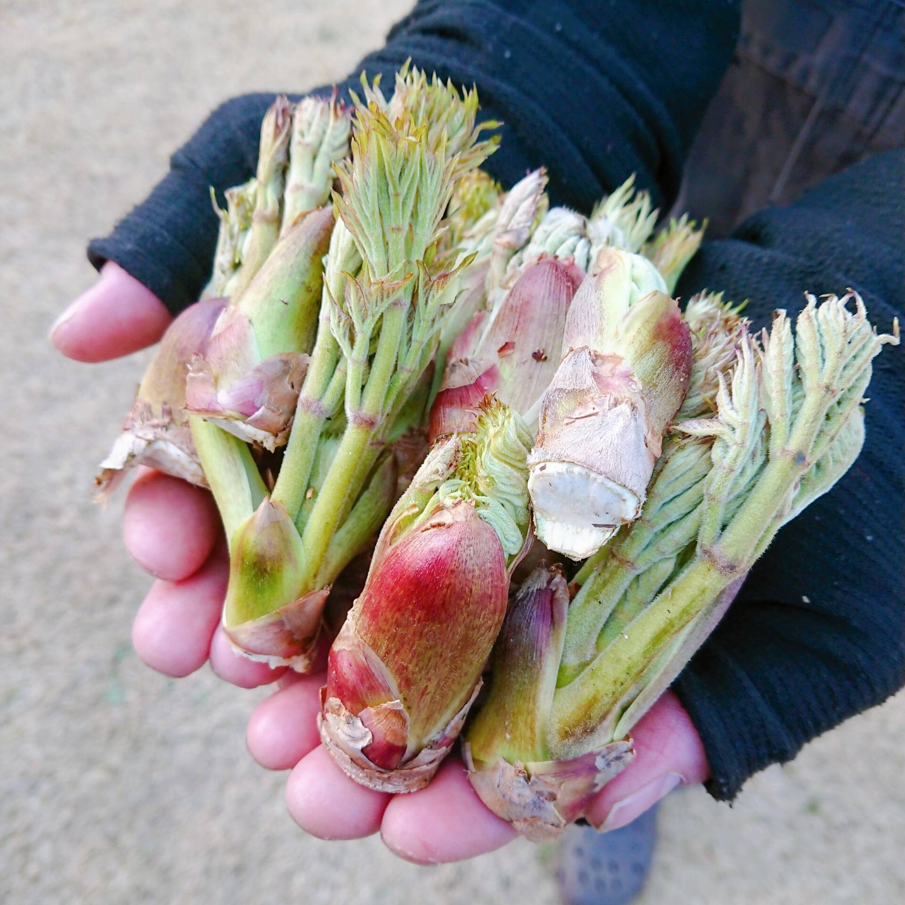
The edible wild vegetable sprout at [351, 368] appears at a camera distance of 23.6 centimeters.
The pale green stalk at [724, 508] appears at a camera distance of 22.4 centimeters.
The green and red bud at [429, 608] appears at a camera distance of 21.9 centimeters.
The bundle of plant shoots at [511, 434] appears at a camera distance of 22.1 centimeters.
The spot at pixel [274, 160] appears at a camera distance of 26.9 centimeters.
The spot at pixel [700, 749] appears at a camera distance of 26.0 centimeters.
